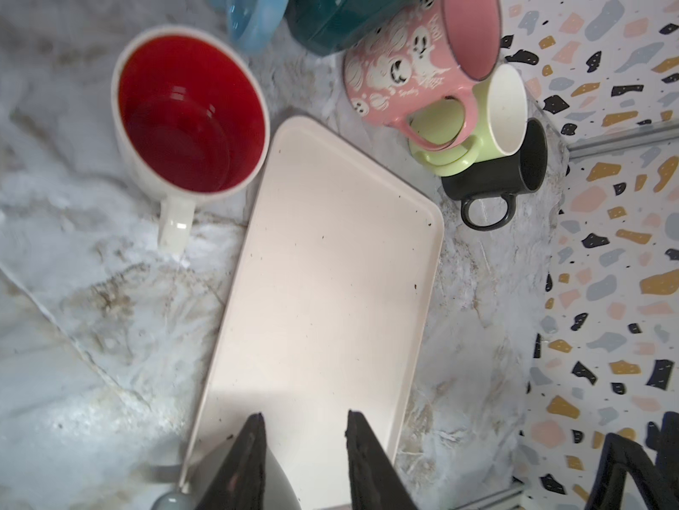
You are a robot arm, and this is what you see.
fingertips → the red mug at (191, 112) (millimetres) = 219
the black mug at (510, 176) relative offset (hand frame) (millimetres; positive means right and down and forward) = (244, -27, 284)
jaw tip to the green mug at (499, 117) distance (millimetres) = 383
